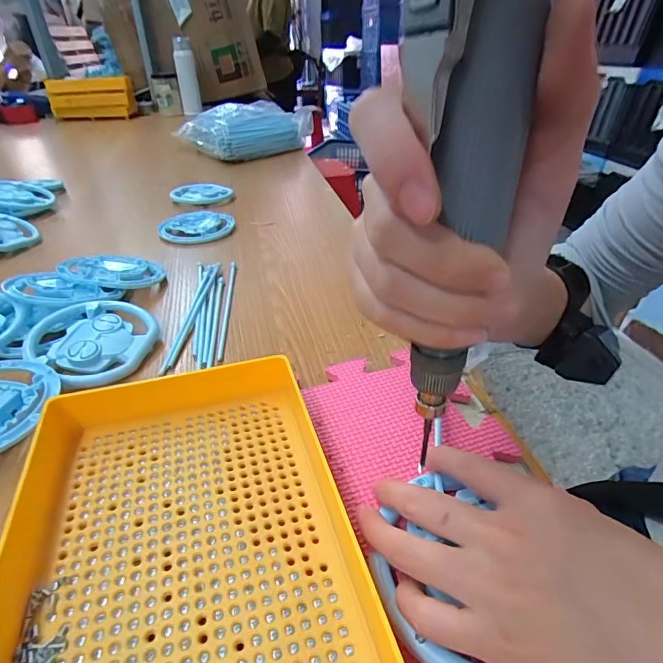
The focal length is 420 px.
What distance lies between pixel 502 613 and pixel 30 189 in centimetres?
85.7

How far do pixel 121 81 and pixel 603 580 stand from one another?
1803mm

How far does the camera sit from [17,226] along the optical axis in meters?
0.58

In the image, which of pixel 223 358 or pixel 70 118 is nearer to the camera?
pixel 223 358

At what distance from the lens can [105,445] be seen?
0.25 meters

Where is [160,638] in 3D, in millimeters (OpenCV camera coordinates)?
(-71, 128, 158)

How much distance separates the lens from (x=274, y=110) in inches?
41.86

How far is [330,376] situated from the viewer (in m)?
0.32

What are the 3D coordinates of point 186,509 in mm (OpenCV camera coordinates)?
(-77, 95, 208)

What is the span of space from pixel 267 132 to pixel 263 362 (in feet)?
2.92

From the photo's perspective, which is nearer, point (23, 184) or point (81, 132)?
point (23, 184)

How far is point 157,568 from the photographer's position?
18.2 cm

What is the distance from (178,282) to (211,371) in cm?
25.0

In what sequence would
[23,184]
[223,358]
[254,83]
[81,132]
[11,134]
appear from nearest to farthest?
[223,358], [23,184], [11,134], [81,132], [254,83]

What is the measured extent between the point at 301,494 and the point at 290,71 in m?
2.84

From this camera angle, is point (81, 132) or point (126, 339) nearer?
point (126, 339)

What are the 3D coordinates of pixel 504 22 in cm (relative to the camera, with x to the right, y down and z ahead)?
(4.4, -7.8, 11.6)

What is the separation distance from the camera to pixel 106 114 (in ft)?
4.90

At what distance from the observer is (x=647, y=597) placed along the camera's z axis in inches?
4.97

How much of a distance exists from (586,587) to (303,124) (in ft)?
3.78

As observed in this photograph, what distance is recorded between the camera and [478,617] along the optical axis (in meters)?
0.15

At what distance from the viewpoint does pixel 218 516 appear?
0.672ft

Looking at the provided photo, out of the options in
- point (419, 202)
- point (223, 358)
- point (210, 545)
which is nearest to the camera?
point (419, 202)
